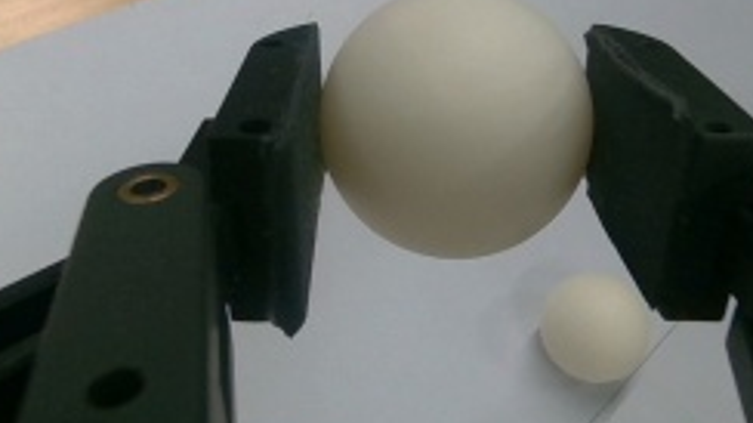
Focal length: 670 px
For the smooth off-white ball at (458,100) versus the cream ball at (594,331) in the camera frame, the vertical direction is up.
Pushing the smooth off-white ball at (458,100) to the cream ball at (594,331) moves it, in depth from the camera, farther
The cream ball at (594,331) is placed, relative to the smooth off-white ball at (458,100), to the right in this shot.
